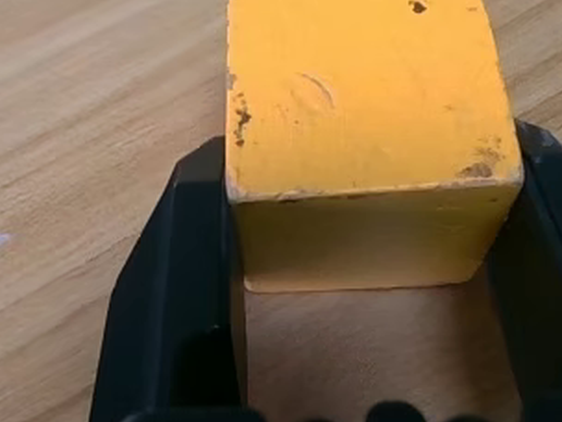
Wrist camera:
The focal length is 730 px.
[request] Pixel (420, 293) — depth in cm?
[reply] Approx. 12.7 centimeters
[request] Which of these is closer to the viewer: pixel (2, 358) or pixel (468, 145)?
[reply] Pixel (468, 145)
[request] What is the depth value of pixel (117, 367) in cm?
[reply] Approx. 8.1 centimeters
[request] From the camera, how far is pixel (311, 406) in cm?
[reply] Approx. 12.0 centimeters
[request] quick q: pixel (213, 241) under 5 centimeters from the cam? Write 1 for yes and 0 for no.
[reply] 0
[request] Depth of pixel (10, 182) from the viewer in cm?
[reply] Approx. 13.6 centimeters
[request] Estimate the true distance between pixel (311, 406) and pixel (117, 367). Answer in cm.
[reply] Approx. 4.7 centimeters
